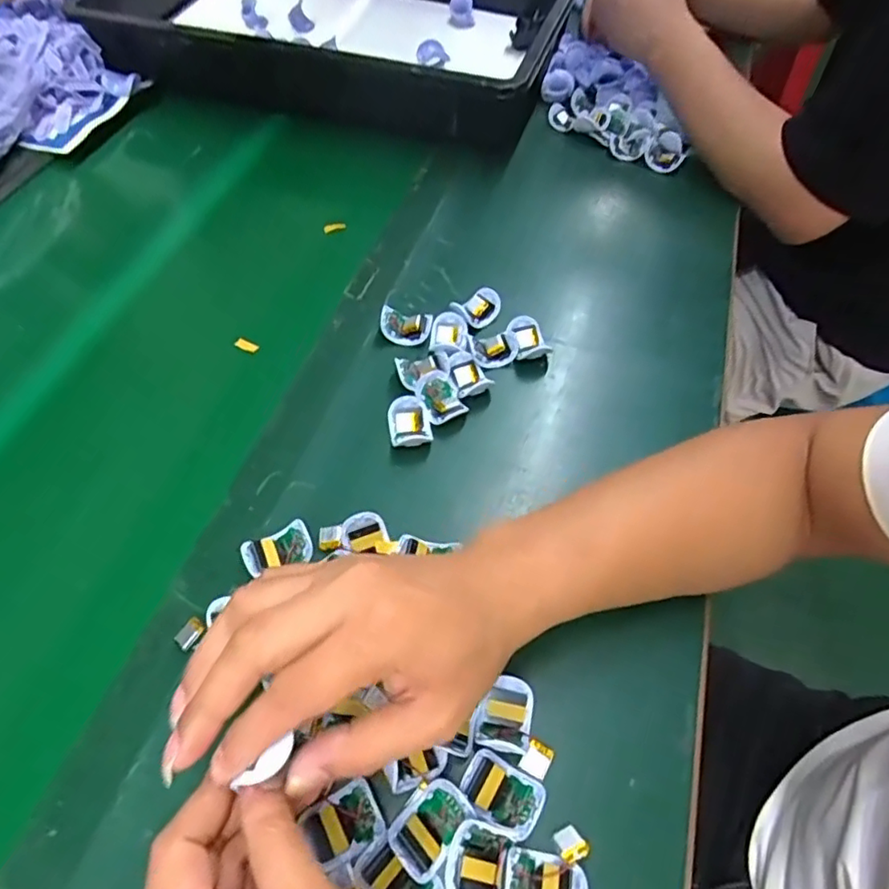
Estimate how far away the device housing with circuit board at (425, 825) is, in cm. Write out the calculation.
Edge pixels: (459, 789), (403, 866)
Real size ≈ 4.9 cm
Apparent size = √((459 - 403)² + (866 - 789)²) = 95 px
Focal length ≈ 590 px
Distance = focal length · real size / apparent size = 590 · 4.9 / 95 = 30.4 cm
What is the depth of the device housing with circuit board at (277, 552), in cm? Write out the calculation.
Edge pixels: (243, 565), (310, 536)
Real size ≈ 4.8 cm
Apparent size = √((310 - 243)² + (565 - 536)²) = 73 px
Distance = focal length · real size / apparent size = 590 · 4.8 / 73 = 38.8 cm
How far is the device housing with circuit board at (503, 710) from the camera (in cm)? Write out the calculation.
Edge pixels: (503, 675), (503, 753)
Real size ≈ 4.4 cm
Apparent size = 753 - 675 = 78 px
Distance = focal length · real size / apparent size = 590 · 4.4 / 78 = 33.3 cm
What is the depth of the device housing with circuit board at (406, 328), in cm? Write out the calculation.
Edge pixels: (379, 322), (430, 333)
Real size ≈ 4.4 cm
Apparent size = √((430 - 379)² + (333 - 322)²) = 52 px
Distance = focal length · real size / apparent size = 590 · 4.4 / 52 = 49.9 cm
